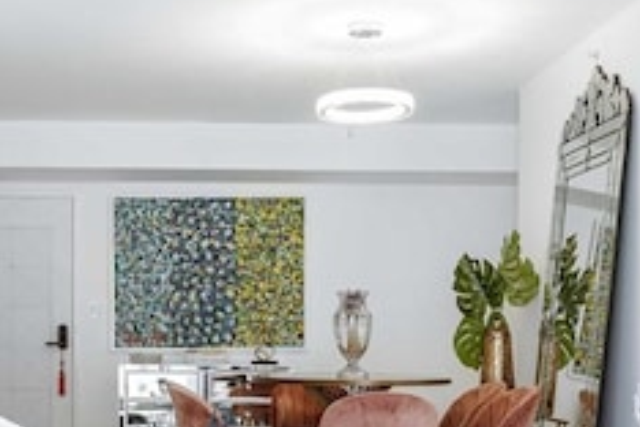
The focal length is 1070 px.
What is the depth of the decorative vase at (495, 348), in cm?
590.2
